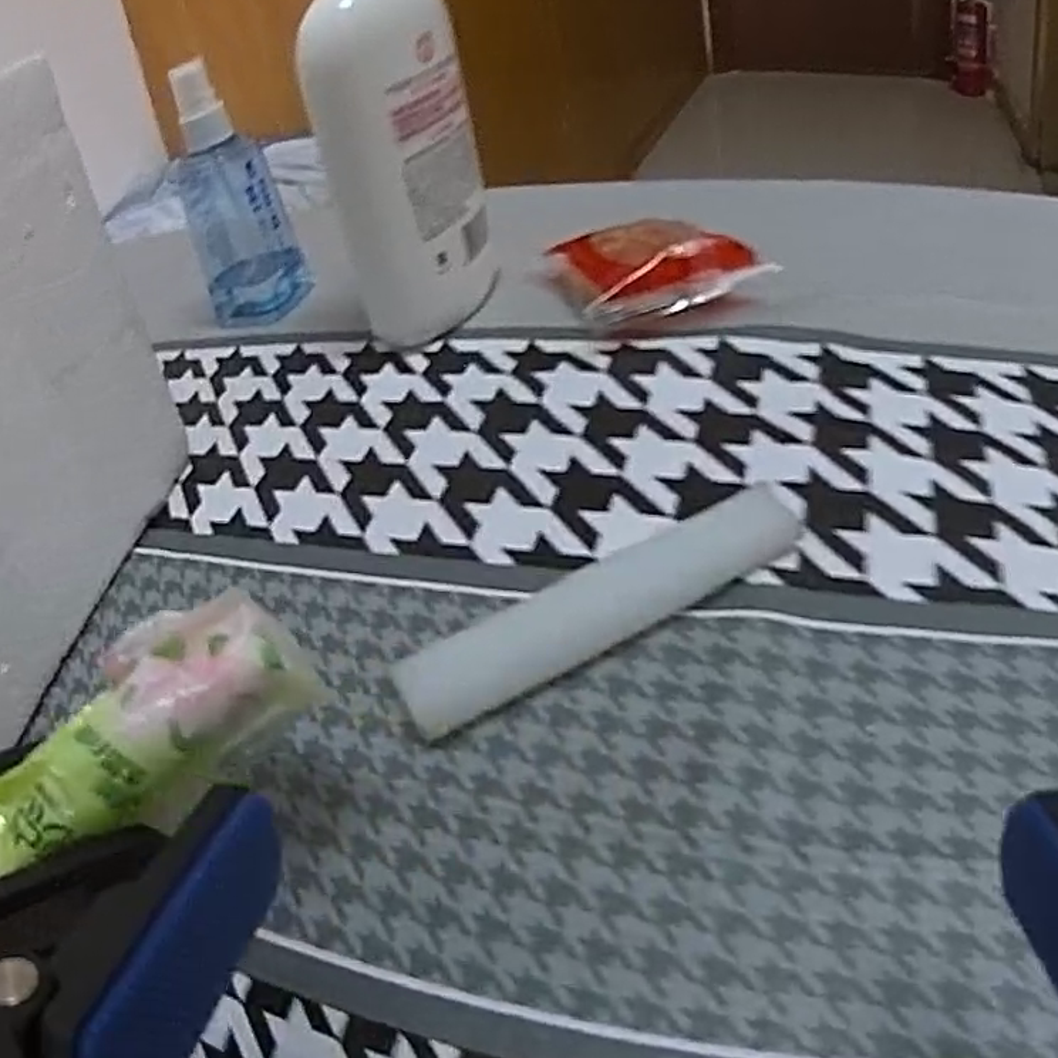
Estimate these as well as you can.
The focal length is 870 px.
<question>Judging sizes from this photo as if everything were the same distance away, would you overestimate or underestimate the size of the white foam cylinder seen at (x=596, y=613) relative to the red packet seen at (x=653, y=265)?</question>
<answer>overestimate</answer>
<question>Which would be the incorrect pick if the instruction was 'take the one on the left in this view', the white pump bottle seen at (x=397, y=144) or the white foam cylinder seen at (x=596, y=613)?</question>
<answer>the white foam cylinder</answer>
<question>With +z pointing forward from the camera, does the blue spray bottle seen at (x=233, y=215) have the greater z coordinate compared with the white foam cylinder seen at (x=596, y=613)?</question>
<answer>yes</answer>
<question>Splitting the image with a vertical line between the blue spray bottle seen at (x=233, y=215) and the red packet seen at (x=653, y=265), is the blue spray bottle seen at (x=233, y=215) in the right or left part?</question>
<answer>left</answer>
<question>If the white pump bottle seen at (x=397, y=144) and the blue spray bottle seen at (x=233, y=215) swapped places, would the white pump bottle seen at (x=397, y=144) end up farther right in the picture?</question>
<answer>no</answer>
